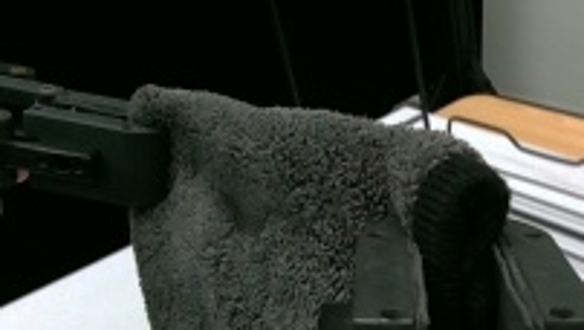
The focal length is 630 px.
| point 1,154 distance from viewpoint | 0.187m |
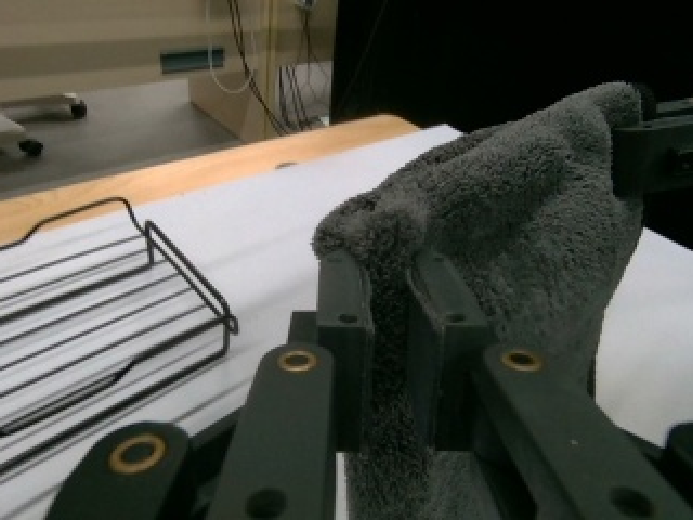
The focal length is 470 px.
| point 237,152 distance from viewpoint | 0.566m |
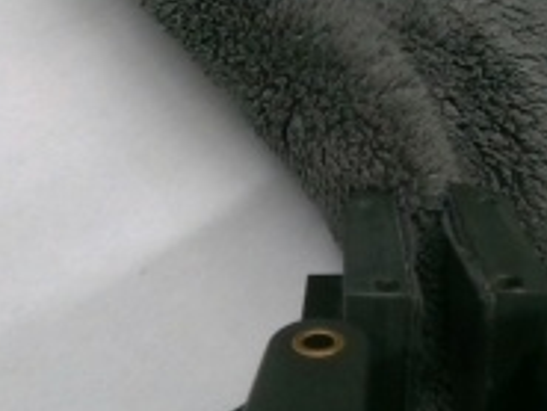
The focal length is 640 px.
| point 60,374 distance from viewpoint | 0.113m |
